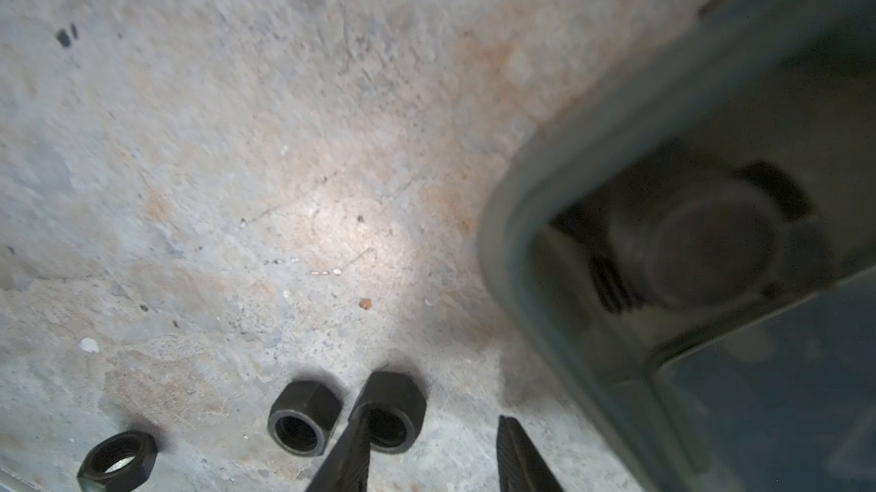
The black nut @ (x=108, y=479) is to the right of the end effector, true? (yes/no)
no

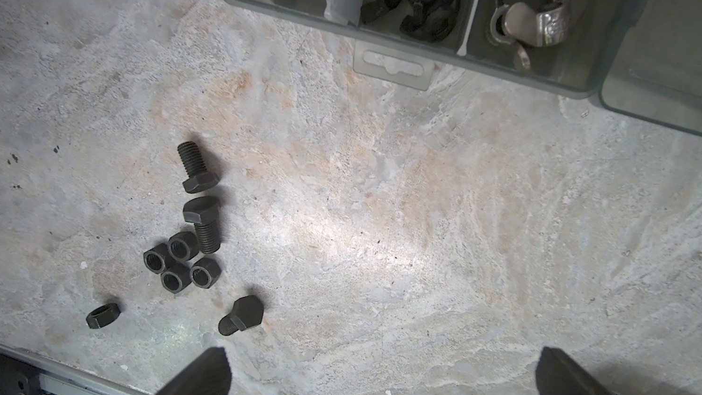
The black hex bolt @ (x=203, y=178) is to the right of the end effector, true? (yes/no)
no

